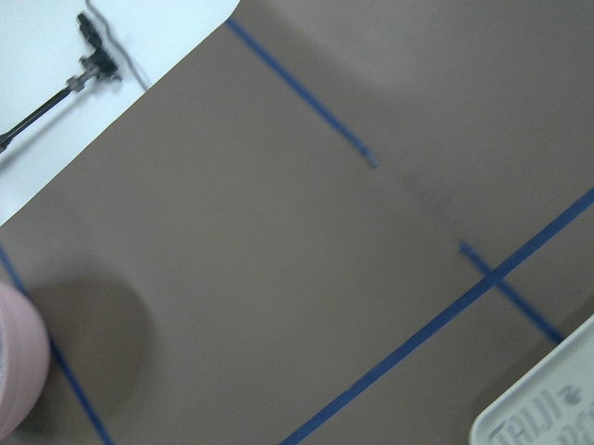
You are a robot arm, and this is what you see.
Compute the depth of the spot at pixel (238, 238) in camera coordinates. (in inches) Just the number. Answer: 16.9
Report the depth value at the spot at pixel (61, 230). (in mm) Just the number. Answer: 482
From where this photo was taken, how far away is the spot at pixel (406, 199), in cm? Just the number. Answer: 39.6
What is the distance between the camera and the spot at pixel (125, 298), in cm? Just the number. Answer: 44.5
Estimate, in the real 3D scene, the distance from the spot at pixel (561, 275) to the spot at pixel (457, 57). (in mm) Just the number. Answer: 221
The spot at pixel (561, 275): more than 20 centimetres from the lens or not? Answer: yes
